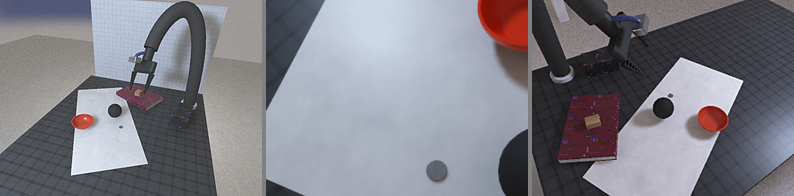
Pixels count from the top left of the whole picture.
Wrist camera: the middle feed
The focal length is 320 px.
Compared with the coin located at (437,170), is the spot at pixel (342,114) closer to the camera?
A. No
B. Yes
A
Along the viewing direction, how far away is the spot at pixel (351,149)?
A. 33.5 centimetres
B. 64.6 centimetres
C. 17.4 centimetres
A
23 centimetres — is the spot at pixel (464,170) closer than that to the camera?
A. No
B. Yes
A
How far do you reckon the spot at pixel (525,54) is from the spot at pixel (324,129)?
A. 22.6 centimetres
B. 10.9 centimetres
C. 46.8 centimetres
A
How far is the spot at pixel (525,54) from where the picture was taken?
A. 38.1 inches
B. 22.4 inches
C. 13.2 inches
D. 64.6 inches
C
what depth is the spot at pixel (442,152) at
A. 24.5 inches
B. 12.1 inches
B
